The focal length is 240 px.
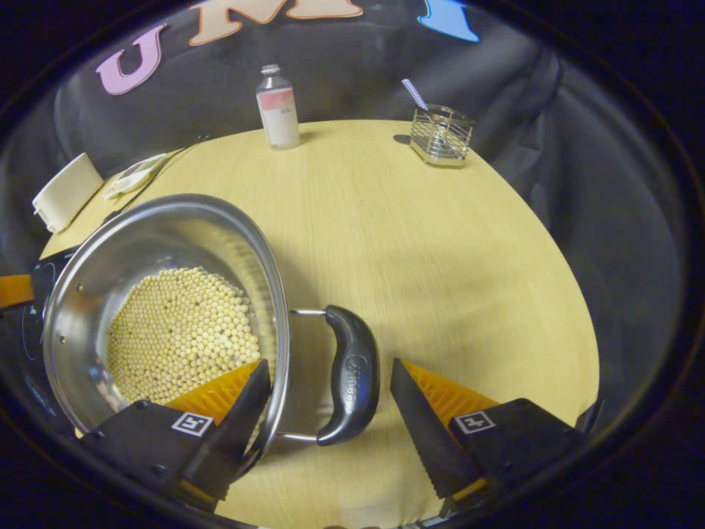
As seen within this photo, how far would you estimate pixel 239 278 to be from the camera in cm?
17.9

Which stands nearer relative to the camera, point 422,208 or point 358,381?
point 358,381

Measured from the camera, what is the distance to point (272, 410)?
83mm

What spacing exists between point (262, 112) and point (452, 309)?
40.7cm

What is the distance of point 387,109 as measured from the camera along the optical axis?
0.456 metres

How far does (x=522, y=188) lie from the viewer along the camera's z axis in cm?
60.0

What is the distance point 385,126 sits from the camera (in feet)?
1.462

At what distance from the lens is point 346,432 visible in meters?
0.088

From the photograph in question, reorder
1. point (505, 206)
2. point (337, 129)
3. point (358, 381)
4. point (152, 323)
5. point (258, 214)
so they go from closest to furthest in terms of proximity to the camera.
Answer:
point (358, 381)
point (152, 323)
point (258, 214)
point (505, 206)
point (337, 129)

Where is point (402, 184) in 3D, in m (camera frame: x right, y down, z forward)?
(0.067, -0.120, 0.291)

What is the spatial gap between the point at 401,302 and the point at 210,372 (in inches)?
6.51

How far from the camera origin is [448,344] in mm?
165

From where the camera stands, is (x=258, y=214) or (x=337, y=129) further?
(x=337, y=129)

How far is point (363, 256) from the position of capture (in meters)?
0.214

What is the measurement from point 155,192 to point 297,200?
11.35 inches

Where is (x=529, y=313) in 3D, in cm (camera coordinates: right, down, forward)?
(17.6, 5.2, 18.1)

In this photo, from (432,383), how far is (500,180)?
1.274 ft

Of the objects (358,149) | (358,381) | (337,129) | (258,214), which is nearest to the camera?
(358,381)

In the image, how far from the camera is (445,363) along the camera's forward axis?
15.6 cm

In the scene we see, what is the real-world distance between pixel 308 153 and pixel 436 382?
38.2 cm

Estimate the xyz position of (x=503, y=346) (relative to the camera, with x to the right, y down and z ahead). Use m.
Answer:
(0.132, 0.077, 0.162)

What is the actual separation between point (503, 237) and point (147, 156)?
0.812 meters

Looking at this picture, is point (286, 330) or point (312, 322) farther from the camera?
point (312, 322)
